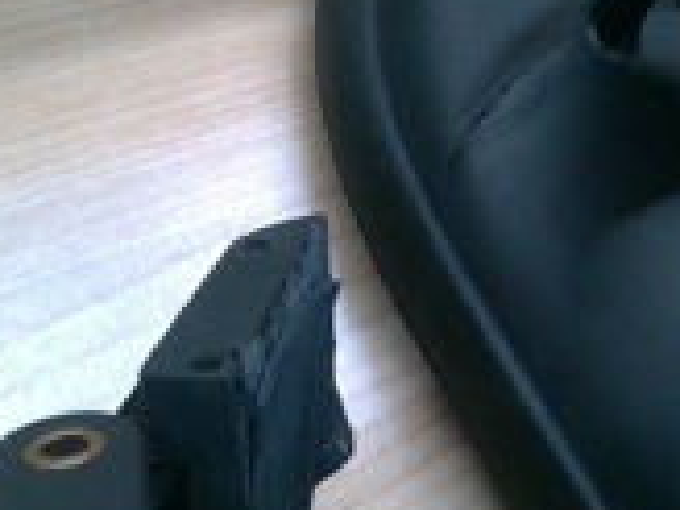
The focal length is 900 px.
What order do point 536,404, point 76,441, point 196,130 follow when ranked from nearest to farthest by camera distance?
1. point 76,441
2. point 536,404
3. point 196,130

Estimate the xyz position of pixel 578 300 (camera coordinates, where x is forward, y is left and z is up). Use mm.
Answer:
(163, -45, -9)

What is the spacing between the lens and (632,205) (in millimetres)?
175

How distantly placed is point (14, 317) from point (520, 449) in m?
0.088

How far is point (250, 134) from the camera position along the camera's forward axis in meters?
0.181

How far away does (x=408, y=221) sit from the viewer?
159mm

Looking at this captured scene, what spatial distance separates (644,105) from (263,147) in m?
0.080

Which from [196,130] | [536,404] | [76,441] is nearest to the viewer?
[76,441]

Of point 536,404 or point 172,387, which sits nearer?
point 172,387

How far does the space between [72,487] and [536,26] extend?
0.149 metres

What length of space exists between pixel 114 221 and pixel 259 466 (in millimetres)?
100

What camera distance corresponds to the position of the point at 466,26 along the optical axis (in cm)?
18.2

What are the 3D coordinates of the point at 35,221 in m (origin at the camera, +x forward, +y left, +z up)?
(0.166, 0.052, 0.006)

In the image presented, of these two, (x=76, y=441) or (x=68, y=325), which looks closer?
(x=76, y=441)

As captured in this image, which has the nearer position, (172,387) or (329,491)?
(172,387)

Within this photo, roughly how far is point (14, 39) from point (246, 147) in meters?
0.047

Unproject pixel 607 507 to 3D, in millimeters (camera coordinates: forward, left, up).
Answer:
(141, -44, -41)

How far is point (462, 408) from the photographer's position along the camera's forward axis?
0.156m

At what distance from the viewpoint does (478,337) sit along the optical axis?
0.152m

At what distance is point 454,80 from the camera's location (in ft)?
0.579

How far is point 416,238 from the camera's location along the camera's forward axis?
0.158 m

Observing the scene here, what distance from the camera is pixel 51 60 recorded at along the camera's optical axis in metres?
0.178

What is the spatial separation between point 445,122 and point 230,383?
4.31 inches
